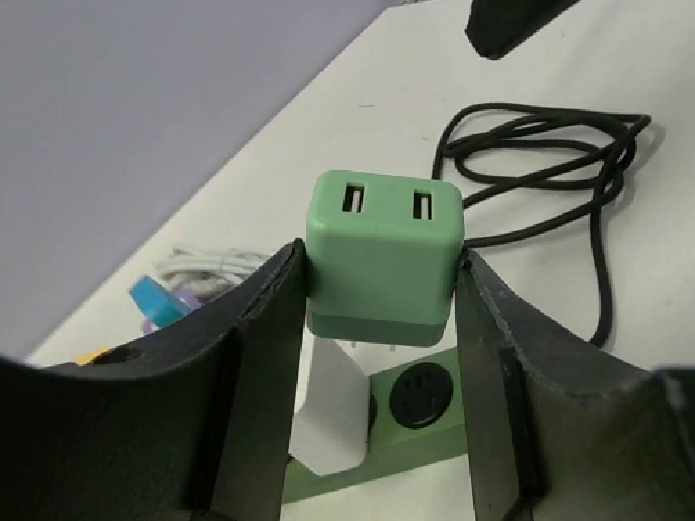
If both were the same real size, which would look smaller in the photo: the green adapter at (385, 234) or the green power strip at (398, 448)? the green power strip
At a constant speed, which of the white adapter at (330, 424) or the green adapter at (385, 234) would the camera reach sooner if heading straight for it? the green adapter
